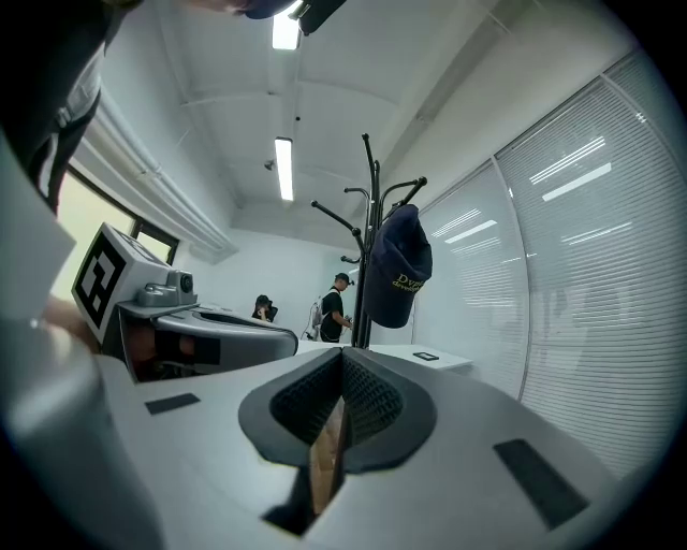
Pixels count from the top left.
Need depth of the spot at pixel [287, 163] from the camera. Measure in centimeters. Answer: about 184.1 cm
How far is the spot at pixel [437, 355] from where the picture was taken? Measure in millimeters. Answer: about 1132 mm
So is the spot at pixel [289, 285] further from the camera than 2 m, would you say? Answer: yes
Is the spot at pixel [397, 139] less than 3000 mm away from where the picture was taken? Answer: yes
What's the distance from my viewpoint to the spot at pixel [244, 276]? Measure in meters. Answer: about 3.251 m
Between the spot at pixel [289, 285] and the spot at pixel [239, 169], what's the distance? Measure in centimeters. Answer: about 256.7 cm
